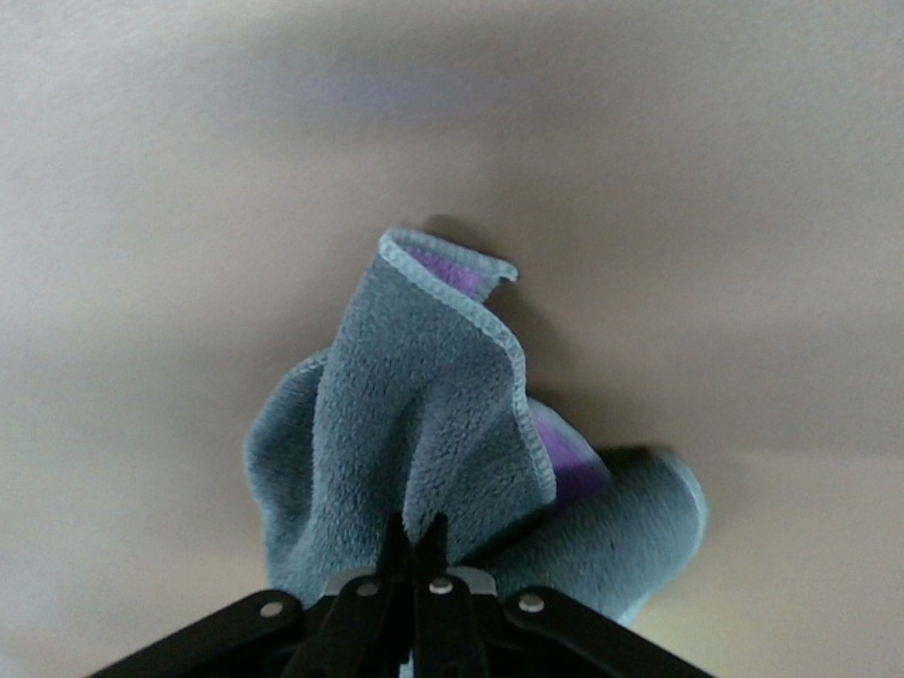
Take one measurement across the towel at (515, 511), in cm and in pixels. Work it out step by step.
Physical span ≈ 12.7 cm
Opposite edges: (302, 362), (643, 601)
Span in pixels = √((643 − 302)² + (601 − 362)²) = 416 px
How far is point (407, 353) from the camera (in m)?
0.15
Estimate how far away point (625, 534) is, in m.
0.16
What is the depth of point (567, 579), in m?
0.15
